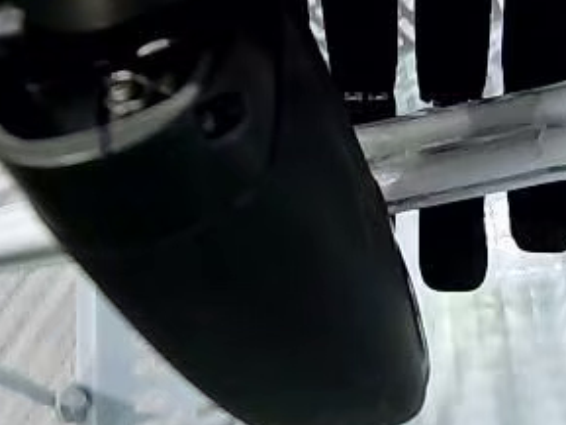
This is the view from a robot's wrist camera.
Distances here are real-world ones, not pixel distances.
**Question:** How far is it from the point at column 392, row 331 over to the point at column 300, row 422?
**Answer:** It's about 19 mm.

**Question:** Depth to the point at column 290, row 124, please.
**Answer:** Approximately 63 mm.

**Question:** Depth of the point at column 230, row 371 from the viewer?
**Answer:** The camera is 77 mm from the point at column 230, row 371.

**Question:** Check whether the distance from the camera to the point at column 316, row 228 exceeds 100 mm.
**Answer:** no

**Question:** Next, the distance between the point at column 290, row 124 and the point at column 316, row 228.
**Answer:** I get 13 mm.

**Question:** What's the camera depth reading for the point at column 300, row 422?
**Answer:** It's about 88 mm away.

